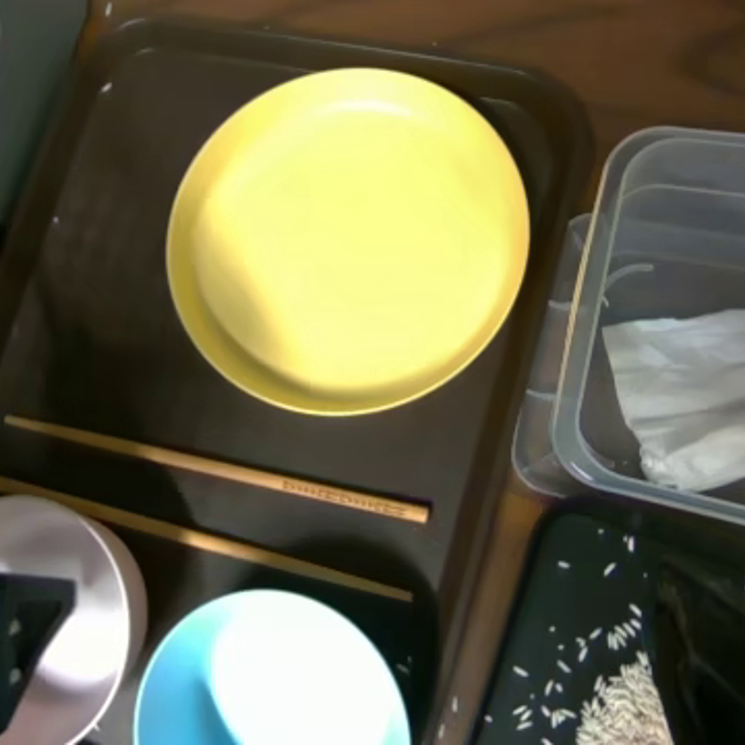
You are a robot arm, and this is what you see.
Q1. Can you estimate how wide the round yellow plate @ (348, 228) actually is? (in m) Answer in JSON.
A1. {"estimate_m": 0.187}

Q2. Now find how far the round yellow plate @ (348, 228) is from the wooden chopstick @ (299, 487). (in m) Answer in JSON.
A2. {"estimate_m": 0.139}

Q3. How far back from the lens is the round yellow plate @ (348, 228)? (in m) Answer in JSON.
A3. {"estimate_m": 0.361}

Q4. What's the camera depth reading for the blue bowl @ (265, 673)? (in m) Answer in JSON.
A4. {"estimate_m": 0.322}

